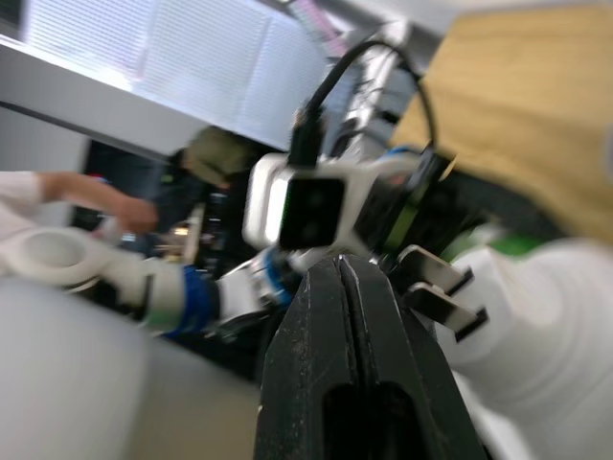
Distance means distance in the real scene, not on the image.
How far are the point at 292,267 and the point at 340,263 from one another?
253mm

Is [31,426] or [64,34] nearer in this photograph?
[31,426]

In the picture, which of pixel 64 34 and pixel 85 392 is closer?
pixel 85 392

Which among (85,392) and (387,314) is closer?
(387,314)

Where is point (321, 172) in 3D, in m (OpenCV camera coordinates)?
(0.008, -0.030, 0.189)

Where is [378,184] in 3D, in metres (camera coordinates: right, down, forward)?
(0.039, -0.026, 0.202)

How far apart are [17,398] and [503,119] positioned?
498mm

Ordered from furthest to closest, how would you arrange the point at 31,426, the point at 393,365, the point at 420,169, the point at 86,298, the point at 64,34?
the point at 64,34 → the point at 86,298 → the point at 420,169 → the point at 31,426 → the point at 393,365

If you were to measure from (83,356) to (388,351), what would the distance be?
17.0 cm

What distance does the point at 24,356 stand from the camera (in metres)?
0.166

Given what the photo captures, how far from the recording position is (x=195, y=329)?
1.221ft

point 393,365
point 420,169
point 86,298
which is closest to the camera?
point 393,365

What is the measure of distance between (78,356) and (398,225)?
172mm

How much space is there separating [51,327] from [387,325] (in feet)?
0.605

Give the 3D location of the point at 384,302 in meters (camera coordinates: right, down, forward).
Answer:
(0.015, 0.014, 0.073)

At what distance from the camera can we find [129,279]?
32.4cm

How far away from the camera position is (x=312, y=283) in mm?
81

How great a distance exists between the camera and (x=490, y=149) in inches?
17.45

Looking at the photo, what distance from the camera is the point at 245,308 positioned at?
1.255ft

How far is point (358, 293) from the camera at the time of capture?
0.075 m

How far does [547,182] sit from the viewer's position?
35.8 centimetres

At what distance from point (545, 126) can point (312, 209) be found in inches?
12.76

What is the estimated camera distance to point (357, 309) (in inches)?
2.85
